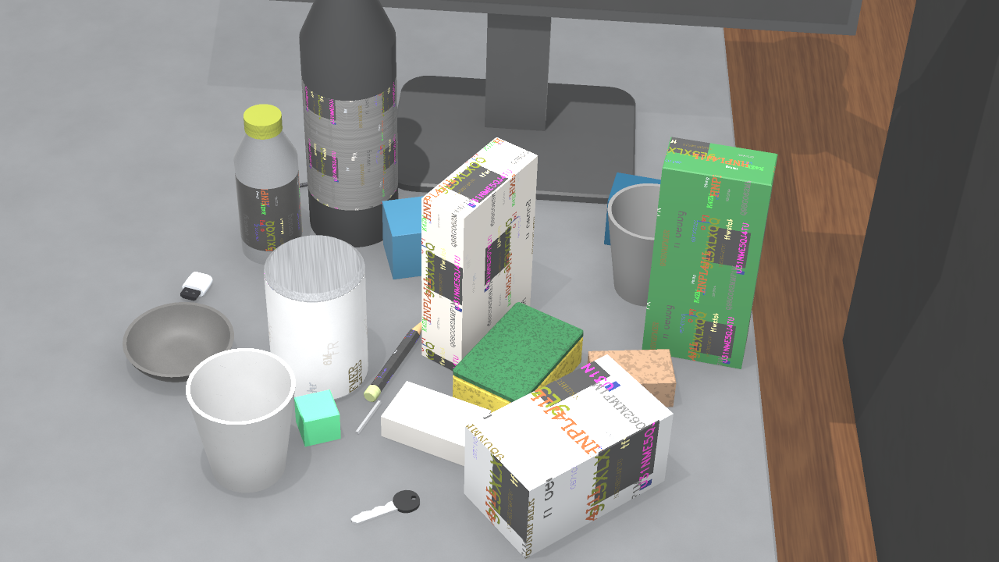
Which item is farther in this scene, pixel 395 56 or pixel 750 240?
pixel 395 56

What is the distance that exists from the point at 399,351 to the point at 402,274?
98 millimetres

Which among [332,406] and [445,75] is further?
[445,75]

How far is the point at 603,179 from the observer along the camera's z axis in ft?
4.922

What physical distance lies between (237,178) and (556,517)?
40.0cm

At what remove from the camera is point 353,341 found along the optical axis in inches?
49.98

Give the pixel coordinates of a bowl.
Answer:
(175, 339)

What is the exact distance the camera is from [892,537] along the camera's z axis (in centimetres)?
205.1

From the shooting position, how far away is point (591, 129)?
155.7 centimetres

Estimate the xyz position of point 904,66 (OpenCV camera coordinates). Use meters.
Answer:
(0.501, -0.265, 2.115)

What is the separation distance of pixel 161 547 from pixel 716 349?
449 millimetres

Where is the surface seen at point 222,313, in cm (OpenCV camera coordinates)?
(-21.7, 2.5, 133.6)

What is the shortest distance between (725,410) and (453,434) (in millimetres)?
215

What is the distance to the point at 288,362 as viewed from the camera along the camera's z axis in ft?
4.177

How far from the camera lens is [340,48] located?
4.303 ft

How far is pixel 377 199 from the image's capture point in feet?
4.632

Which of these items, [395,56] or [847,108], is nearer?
[395,56]

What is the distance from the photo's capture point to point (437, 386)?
1.314 meters
